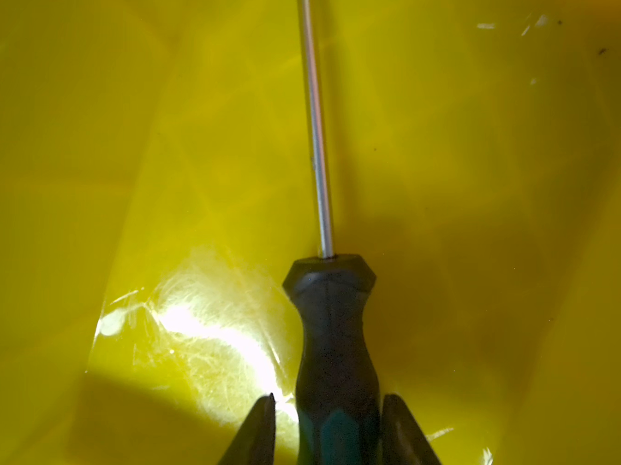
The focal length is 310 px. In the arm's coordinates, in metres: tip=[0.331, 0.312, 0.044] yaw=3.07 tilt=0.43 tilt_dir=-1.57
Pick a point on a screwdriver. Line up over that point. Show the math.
Screwdriver: pixel (337, 332)
Spot straight below the gripper: (327, 406)
Gap right in the picture ≈ 0.002 m
Gap up in the picture ≈ 0.024 m
Picture right, in the arm's axes = (cos(yaw), sin(yaw)) = (cos(3.07), sin(3.07)) = (-0.997, 0.072)
Picture up, in the arm's axes = (-sin(yaw), cos(yaw)) = (-0.072, -0.997)
Move = gap right · picture right + gap up · picture up = 0.002 · (-0.997, 0.072) + 0.024 · (-0.072, -0.997) = (-0.004, -0.024) m
New position = tip + move = (0.331, 0.312) + (-0.004, -0.024) = (0.327, 0.288) m
Length of the move = √((-0.004)² + (-0.024)²) = 0.024 m
Lined up to begin with (within 0.02 m)? 0.024 ≥ 0.02, so no
